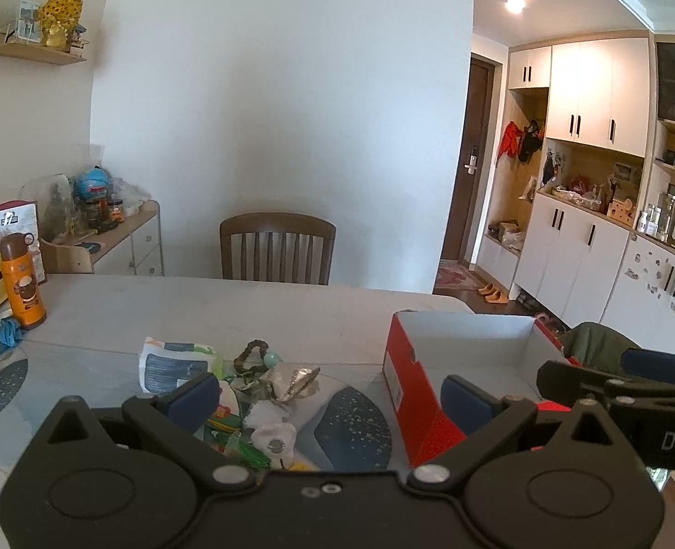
Query: Which object, the spot at 382,107 or the spot at 54,287, has more distance to the camera?
Result: The spot at 382,107
Query: Relative to the camera, is the spot at 555,299 farther off than the spot at 94,125?
Result: Yep
Query: From the spot at 116,213, how far is the spot at 463,146 (meters)?
Result: 2.88 m
Query: Identify whichever of the spot at 116,213 and the spot at 463,146 lies farther from the camera.
Result: The spot at 463,146
Query: What is the depth value of the spot at 559,163 (meters)?
Result: 2.23 m
Query: distance the spot at 94,125 and the spot at 382,107
[meters]
Result: 1.22 m
